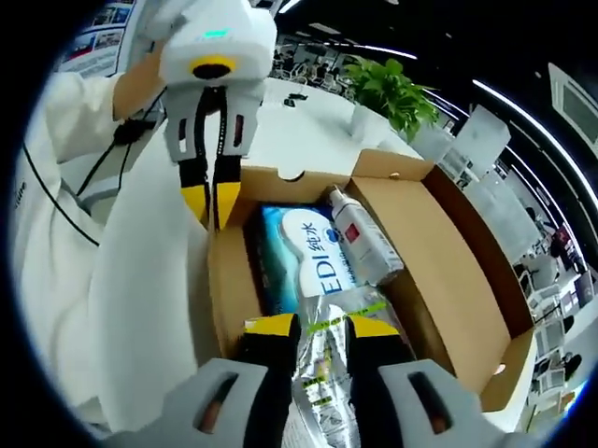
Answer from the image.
Prompt: depth from camera for the spot at (388,175)
[A] 15.2 centimetres
[B] 25.0 centimetres
Response: [B] 25.0 centimetres

Prompt: What distance separates the spot at (481,217) from the camera?
[A] 36.4 centimetres
[B] 20.1 centimetres
Response: [B] 20.1 centimetres

Prompt: How much distance lies between the spot at (311,181) and the spot at (269,335), point to point?
[A] 8.0 centimetres
[B] 72.6 centimetres
[C] 34.8 centimetres
[D] 16.7 centimetres
Response: [D] 16.7 centimetres

